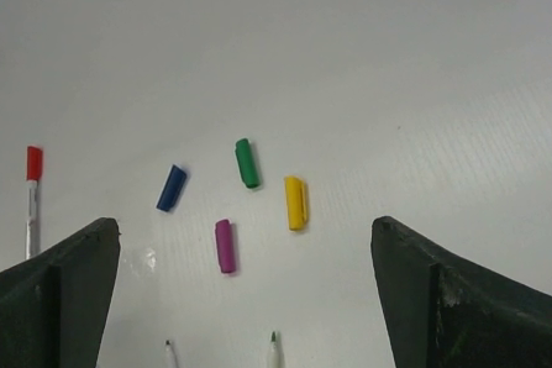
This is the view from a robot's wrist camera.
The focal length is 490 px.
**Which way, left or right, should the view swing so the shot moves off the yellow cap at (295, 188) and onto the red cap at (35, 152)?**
left

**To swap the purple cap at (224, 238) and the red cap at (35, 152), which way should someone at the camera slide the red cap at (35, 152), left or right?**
right

